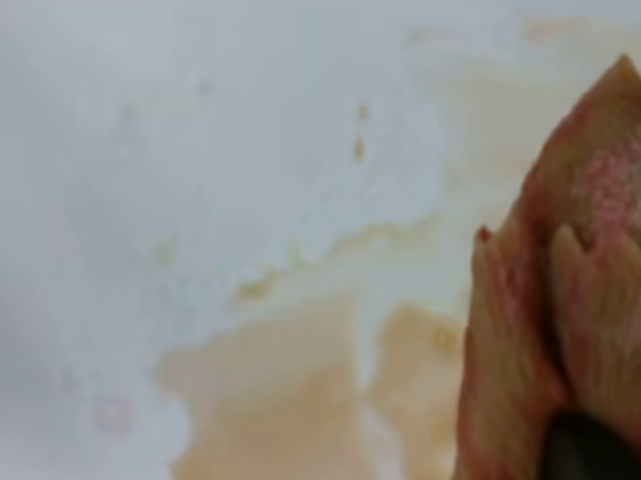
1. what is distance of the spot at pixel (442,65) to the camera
28.2 cm
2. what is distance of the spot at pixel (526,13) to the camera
28.0 cm
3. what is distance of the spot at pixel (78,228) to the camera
29.4 cm
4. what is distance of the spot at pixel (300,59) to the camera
29.1 cm
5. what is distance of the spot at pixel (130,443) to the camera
28.1 cm
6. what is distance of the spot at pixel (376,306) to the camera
27.3 cm
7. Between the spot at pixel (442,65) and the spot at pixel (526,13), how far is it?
3.2 cm
